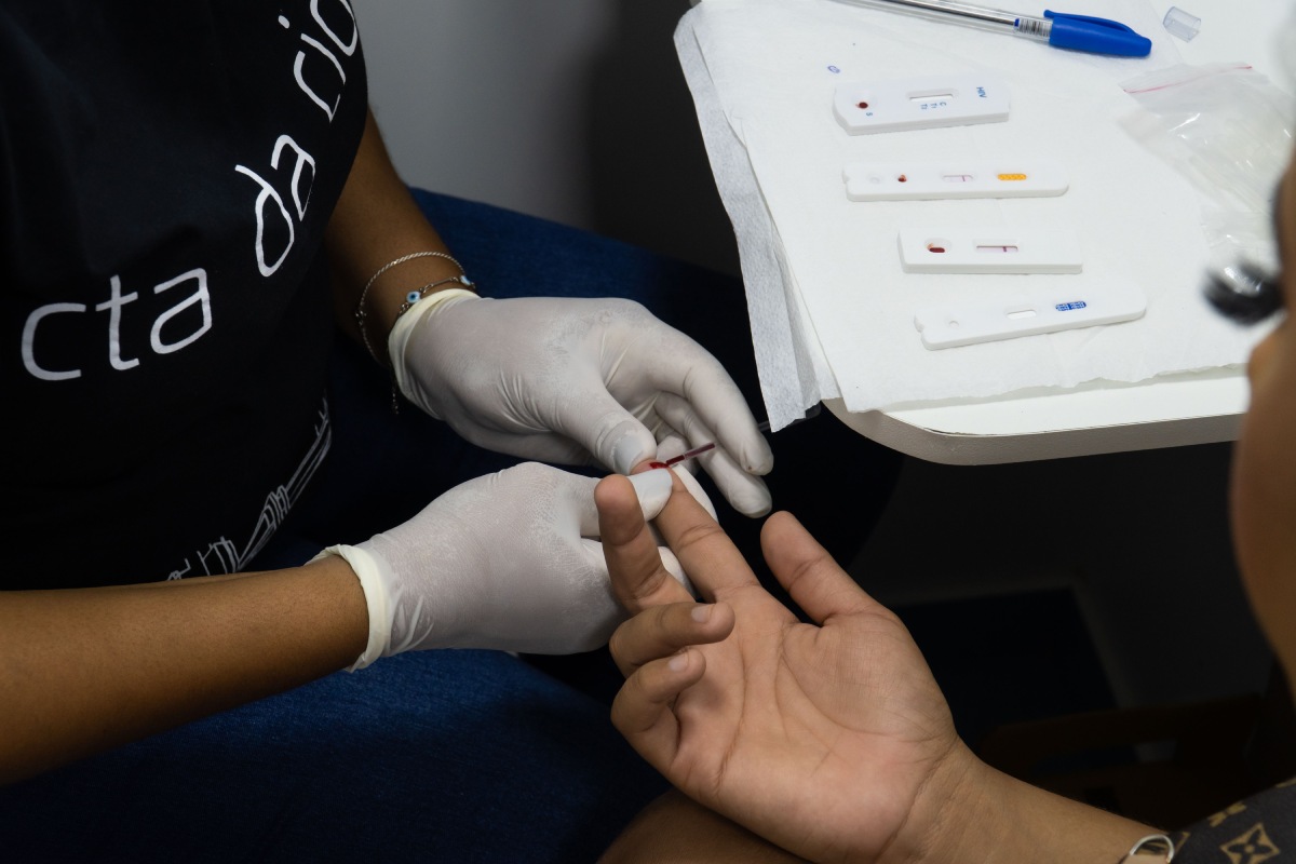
Which one's nearer, the rapid test cassette @ (1028,315) or the beaded bracelet @ (408,304)?
the rapid test cassette

Length of the rapid test cassette @ (1028,315) (inches)?
around 3.1 in

Depth estimate for the white latex glove @ (579,385), please. Answer in inches.
around 25.2 in

